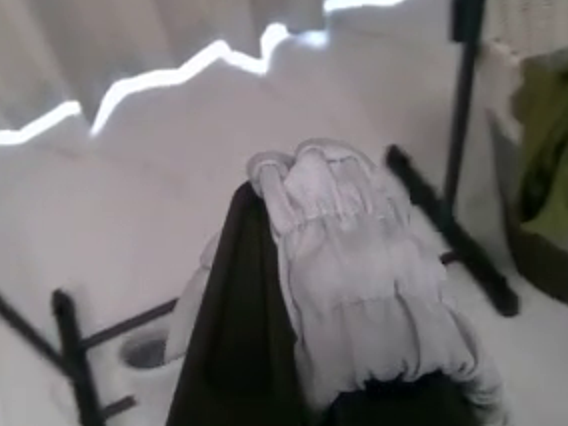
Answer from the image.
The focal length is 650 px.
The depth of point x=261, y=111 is 4.7 feet.
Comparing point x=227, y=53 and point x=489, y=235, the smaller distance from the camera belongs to point x=489, y=235.
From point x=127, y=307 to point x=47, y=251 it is 0.8 feet.
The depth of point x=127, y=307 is 3.9 feet.
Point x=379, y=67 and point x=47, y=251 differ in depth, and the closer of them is point x=47, y=251.
